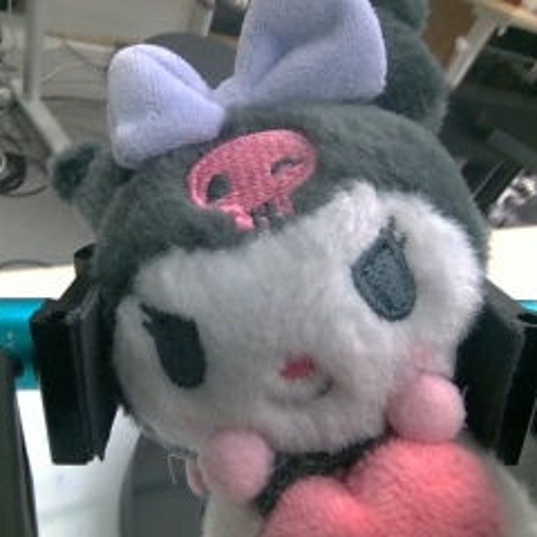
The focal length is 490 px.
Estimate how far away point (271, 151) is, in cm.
7.4
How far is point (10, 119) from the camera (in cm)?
158.2
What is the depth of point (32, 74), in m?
1.547
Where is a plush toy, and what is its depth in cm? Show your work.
Pixel: (269, 195)
Edge pixels: (112, 344), (484, 245)
Span in the image = √((484 - 112)² + (344 - 245)²) = 385 px
True span ≈ 5.9 cm
Depth = focal length · true span / span in the image = 490 · 5.9 / 385 = 7.5 cm
